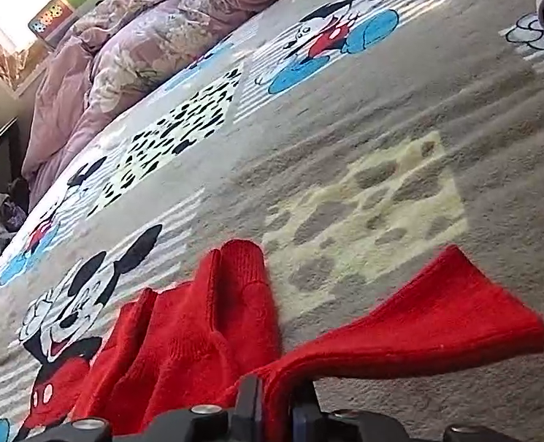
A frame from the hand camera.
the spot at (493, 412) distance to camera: 7.1 inches
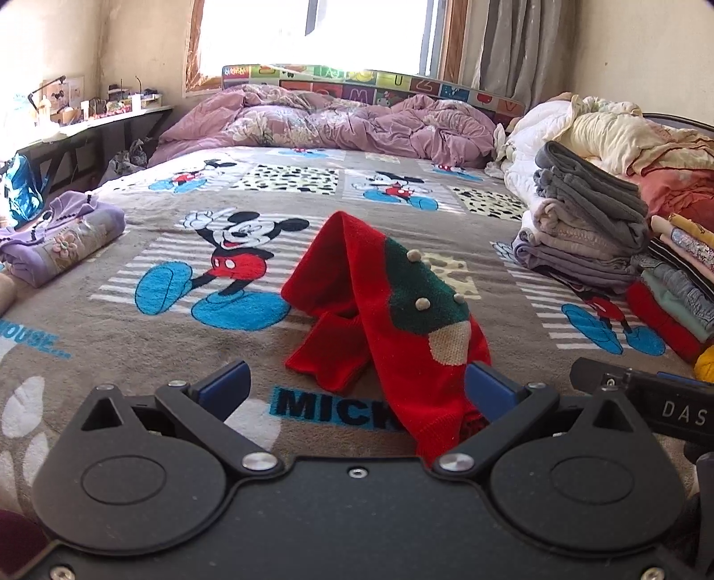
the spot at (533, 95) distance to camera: 58.8 inches
